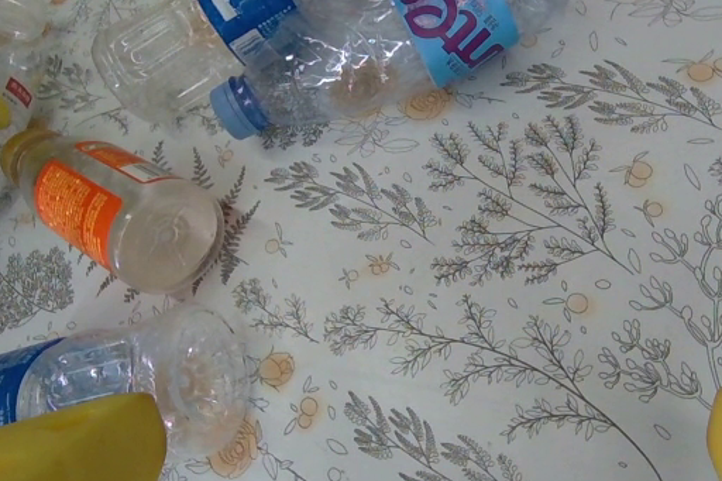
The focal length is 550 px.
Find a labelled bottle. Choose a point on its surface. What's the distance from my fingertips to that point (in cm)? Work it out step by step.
Where the fingertips would meet: at (436, 418), depth ≈ 9.3 cm
Labelled bottle: at (151, 226), depth ≈ 25.5 cm
Forward = object depth - fingertip depth = 25.5 - 9.3 = 16.2 cm
Right of the fingertips ≈ -13.1 cm
Down from the fingertips ≈ -2.7 cm
Distance = √(forward² + right² + down²) = √(16.2² + (-13.1)² + (-2.7)²) = 21.0 cm
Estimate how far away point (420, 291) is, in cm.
26.1
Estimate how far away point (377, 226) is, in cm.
28.2
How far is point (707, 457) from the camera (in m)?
0.202
